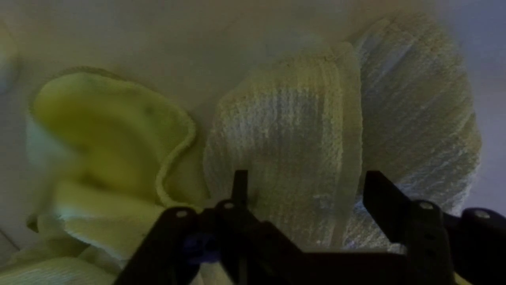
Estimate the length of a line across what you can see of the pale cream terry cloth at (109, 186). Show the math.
Physical size ≈ 10.8 cm
Endpoints: (49, 176), (203, 203)
Size in the image = √((203 − 49)² + (203 − 176)²) = 156 px
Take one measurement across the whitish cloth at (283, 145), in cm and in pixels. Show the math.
Physical size ≈ 8.5 cm
Endpoints: (206, 145), (360, 145)
Size in the image = 360 − 206 = 154 px
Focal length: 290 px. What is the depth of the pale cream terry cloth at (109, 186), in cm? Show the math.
Distance from the camera = focal length × physical size ÷ size in the image = 290 × 10.8 ÷ 156 = 20.1 cm
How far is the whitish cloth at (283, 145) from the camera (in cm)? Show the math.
Distance from the camera = focal length × physical size ÷ size in the image = 290 × 8.5 ÷ 154 = 16.0 cm
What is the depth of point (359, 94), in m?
0.15
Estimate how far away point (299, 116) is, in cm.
14.6
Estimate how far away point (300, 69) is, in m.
0.15
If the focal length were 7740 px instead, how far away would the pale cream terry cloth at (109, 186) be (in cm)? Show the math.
Distance from the camera = focal length × physical size ÷ size in the image = 7740 × 10.8 ÷ 156 = 535.8 cm
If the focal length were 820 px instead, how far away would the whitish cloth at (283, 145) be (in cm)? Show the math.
Distance from the camera = focal length × physical size ÷ size in the image = 820 × 8.5 ÷ 154 = 45.3 cm
